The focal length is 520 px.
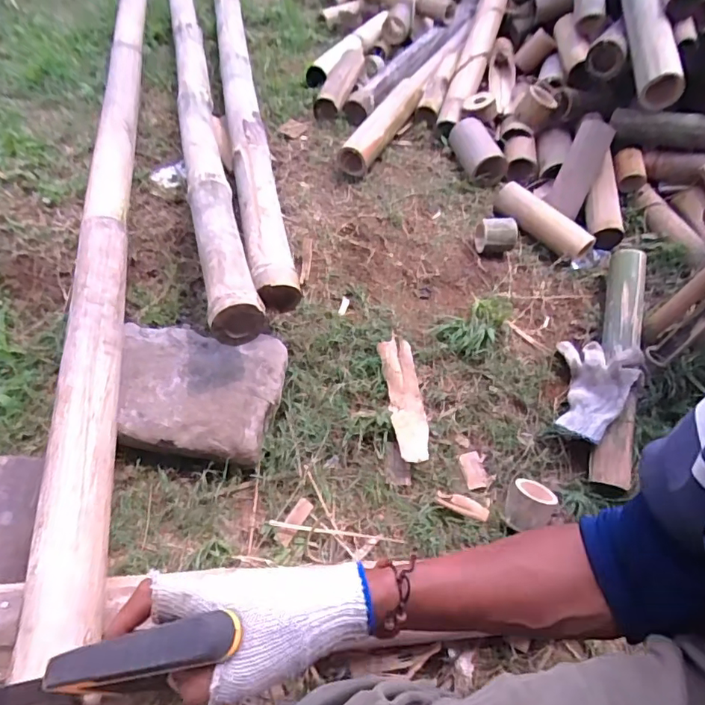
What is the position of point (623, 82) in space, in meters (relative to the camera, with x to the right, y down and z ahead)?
(0.585, -0.581, 1.118)

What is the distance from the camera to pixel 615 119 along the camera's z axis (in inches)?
39.62

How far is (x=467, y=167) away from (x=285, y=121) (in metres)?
0.429

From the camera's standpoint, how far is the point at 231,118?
1051mm

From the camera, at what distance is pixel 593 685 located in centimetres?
24.9

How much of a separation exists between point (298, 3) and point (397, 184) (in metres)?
1.056

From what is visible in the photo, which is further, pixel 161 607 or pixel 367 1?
pixel 367 1

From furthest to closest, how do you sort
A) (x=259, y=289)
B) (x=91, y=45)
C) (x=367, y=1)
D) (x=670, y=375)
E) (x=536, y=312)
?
(x=367, y=1)
(x=91, y=45)
(x=536, y=312)
(x=670, y=375)
(x=259, y=289)

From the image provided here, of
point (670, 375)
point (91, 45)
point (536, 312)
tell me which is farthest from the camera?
point (91, 45)

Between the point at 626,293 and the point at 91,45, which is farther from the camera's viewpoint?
the point at 91,45

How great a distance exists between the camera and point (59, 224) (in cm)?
93.1

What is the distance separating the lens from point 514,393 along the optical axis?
83.3 centimetres

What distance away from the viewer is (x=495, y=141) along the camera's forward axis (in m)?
1.082

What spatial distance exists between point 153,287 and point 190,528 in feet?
1.358

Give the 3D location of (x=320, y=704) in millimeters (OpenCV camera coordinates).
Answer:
(-17, 184, 271)

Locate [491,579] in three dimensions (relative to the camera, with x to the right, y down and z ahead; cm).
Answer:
(9.9, 16.2, 37.0)

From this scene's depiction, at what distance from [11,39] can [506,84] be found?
1.299m

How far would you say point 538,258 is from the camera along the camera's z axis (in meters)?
0.960

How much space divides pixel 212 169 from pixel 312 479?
0.524m

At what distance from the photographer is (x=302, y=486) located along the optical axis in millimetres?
750

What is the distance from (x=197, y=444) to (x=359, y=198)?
587 millimetres

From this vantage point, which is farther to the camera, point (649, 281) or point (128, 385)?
point (649, 281)

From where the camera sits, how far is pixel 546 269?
0.949 metres
